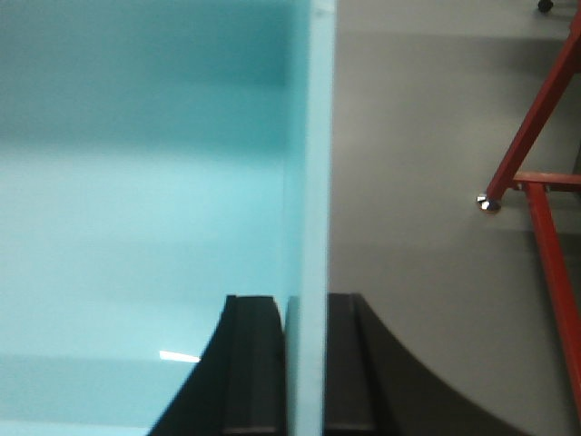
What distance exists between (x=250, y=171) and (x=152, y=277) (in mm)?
70

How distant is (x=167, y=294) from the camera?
8.64 inches

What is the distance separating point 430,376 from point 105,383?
0.191 meters

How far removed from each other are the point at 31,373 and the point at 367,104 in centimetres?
166.1

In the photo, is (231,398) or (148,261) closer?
(231,398)

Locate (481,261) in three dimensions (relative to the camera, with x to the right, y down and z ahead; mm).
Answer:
(586, 178, 1383)

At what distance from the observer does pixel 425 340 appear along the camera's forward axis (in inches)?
49.72

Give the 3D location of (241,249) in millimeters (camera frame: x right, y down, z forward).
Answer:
(-24, 23, 220)

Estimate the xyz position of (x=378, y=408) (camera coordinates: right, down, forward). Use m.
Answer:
(0.014, 0.033, 0.073)

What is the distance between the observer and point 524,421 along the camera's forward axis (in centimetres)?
115.4

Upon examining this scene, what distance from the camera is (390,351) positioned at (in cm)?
8.5

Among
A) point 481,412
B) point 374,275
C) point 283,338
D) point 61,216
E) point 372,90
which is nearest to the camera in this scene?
point 481,412

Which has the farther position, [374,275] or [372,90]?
[372,90]

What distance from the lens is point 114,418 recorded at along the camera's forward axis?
8.52 inches

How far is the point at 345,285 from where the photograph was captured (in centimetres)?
135.3

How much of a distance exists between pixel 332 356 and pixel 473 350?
1.312 meters

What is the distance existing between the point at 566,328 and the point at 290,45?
4.101 ft

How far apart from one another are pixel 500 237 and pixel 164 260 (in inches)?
56.09

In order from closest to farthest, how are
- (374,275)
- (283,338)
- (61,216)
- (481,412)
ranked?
(481,412), (283,338), (61,216), (374,275)

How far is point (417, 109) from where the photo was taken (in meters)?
1.730

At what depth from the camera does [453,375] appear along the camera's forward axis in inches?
48.22

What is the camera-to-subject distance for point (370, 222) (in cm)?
146.8

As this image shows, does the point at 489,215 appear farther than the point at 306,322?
Yes
